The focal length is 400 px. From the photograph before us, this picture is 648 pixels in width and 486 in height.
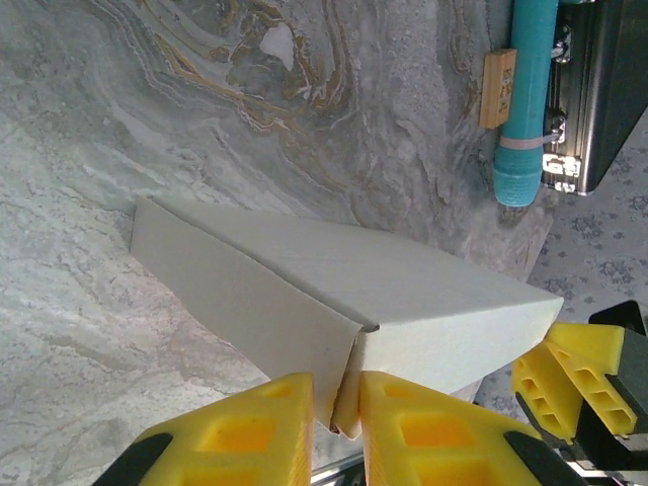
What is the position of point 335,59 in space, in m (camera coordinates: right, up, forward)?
(0.004, 0.102, 0.220)

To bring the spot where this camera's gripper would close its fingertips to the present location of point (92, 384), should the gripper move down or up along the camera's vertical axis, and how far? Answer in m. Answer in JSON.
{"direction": "down", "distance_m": 0.031}

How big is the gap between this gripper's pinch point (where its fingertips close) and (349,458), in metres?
0.363

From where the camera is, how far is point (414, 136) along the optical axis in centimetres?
29.5

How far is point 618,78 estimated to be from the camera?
388mm

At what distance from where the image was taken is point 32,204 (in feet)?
0.476

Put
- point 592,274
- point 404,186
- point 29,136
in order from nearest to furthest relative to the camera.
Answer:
point 29,136 → point 404,186 → point 592,274

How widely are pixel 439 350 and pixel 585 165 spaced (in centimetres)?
42.6

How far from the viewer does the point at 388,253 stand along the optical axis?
19.7 cm

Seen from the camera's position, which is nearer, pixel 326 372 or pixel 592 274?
pixel 326 372

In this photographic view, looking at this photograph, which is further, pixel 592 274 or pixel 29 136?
pixel 592 274

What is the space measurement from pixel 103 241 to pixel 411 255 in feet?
0.482

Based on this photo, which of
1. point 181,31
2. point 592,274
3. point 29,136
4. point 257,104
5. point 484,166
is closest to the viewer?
point 29,136

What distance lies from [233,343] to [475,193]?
1.104 ft

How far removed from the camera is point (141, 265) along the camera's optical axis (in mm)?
182

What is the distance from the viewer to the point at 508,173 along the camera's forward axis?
1.250 feet

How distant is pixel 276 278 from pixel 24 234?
4.21 inches

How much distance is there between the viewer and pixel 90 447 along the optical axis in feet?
0.640

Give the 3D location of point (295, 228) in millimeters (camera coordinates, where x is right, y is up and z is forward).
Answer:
(-16, 7, 191)

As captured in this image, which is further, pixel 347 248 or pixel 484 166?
pixel 484 166

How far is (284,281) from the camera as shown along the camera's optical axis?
0.351 feet

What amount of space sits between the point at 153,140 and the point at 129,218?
3.5 centimetres

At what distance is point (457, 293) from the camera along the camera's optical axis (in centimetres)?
15.1

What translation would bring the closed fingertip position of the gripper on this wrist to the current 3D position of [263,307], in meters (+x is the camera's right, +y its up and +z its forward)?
(-0.020, 0.017, 0.020)

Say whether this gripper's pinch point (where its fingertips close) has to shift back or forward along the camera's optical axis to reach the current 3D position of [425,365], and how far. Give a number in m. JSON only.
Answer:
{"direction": "forward", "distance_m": 0.022}

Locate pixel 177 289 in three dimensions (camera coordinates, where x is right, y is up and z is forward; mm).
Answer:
(-57, -17, 149)

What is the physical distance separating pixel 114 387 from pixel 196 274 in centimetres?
10.0
